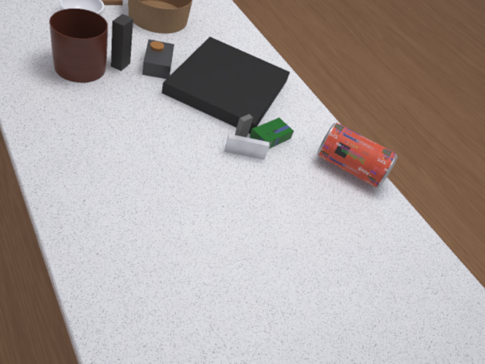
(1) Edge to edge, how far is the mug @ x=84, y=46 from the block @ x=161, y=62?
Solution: 6.4 centimeters.
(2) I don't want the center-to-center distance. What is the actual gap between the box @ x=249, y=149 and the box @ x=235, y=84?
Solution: 4.5 centimeters.
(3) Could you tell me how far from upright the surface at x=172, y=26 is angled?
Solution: 5 deg.
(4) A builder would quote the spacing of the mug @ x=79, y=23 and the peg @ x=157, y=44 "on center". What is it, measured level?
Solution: 14.2 centimeters.
